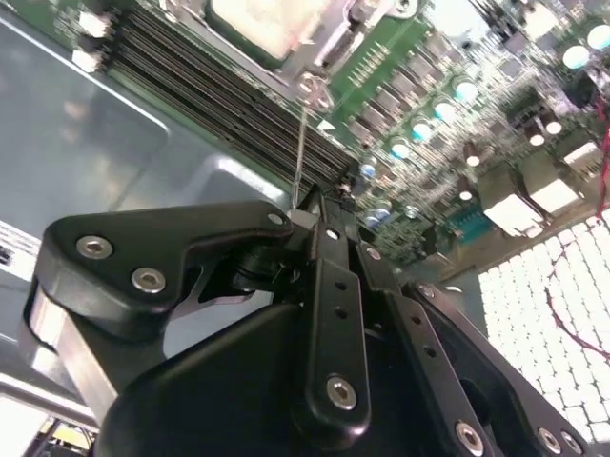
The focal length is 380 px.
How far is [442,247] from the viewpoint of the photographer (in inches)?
8.62

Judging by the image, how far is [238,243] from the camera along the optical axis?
9.8cm

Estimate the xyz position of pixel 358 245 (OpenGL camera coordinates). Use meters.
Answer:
(0.019, -0.006, -0.126)

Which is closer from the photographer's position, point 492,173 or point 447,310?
point 447,310

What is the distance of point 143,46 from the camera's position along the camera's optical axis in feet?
0.609

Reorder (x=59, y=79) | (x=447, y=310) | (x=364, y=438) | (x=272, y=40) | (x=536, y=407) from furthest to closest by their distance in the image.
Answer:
(x=59, y=79)
(x=272, y=40)
(x=447, y=310)
(x=536, y=407)
(x=364, y=438)

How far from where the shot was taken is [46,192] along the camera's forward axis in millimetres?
234

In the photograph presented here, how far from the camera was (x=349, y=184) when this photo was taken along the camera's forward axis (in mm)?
207

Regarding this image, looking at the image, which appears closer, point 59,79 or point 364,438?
point 364,438

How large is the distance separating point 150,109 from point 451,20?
0.516 feet

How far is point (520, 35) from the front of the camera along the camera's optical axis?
0.138 m

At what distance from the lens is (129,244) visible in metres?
0.075

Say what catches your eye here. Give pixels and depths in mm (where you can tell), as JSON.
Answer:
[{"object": "cpu", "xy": [253, 21], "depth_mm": 162}, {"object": "thin wire locking lever", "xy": [302, 143]}]

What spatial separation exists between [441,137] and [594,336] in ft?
0.354

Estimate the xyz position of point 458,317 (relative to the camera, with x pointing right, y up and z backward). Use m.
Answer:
(0.045, -0.026, -0.109)

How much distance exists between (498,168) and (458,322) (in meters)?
0.119

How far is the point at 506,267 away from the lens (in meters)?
0.189

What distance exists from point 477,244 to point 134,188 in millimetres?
188
